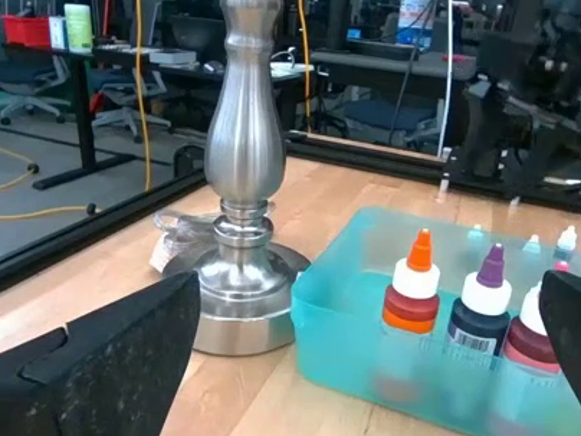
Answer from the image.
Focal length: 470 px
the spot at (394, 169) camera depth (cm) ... 77.0
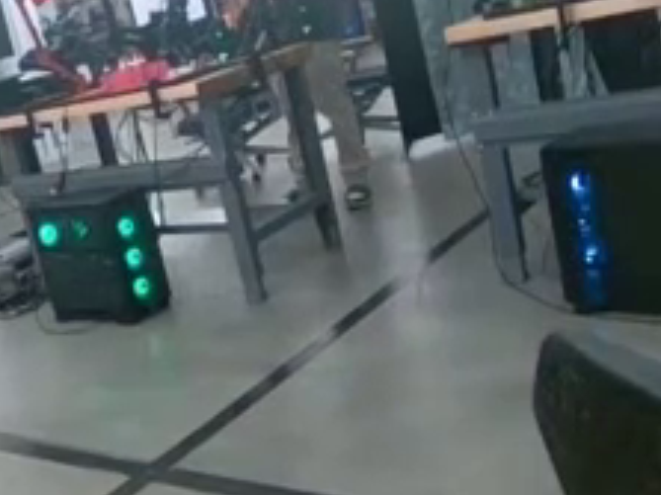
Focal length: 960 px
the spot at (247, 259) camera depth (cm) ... 368.6
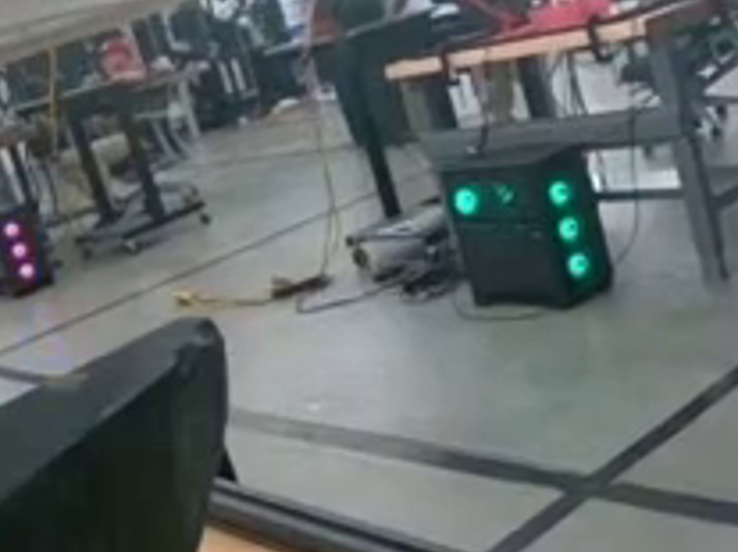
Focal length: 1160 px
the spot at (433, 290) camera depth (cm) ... 435.2
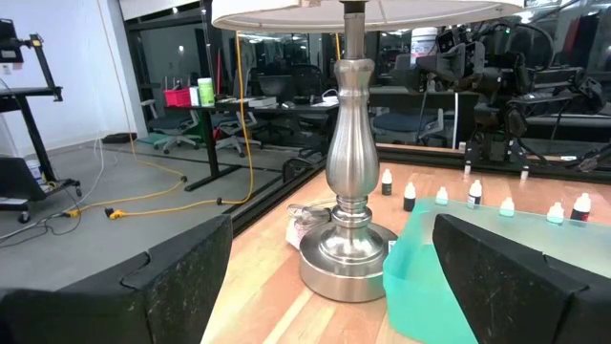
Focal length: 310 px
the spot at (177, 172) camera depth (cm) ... 345.4
